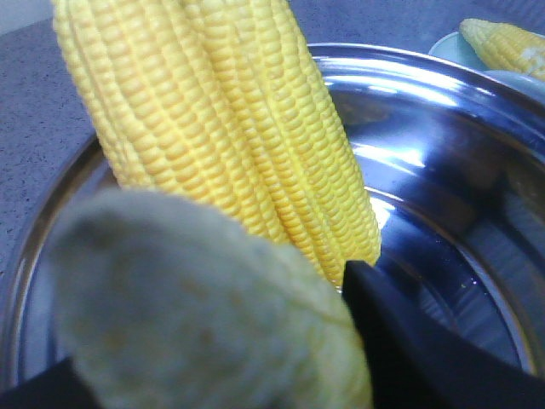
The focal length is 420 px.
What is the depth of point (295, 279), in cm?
7.4
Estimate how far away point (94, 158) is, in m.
0.162
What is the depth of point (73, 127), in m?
0.358
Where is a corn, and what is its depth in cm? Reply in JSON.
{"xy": [205, 94], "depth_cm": 14.0}
